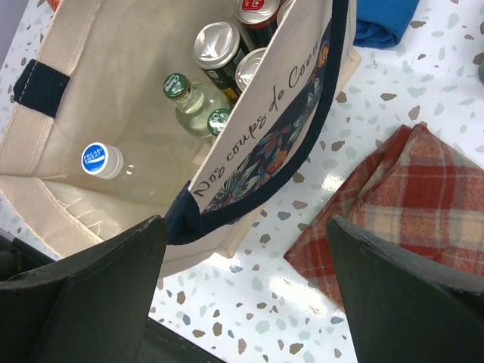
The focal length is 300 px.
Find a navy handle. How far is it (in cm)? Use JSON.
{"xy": [187, 224], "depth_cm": 18.9}
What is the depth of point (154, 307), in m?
0.454
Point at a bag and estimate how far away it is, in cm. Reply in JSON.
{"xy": [91, 87], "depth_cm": 26.9}
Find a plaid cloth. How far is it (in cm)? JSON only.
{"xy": [414, 193], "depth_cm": 33.3}
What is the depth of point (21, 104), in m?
0.233
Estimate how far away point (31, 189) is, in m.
0.236
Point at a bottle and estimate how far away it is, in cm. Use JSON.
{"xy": [197, 98], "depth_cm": 31.6}
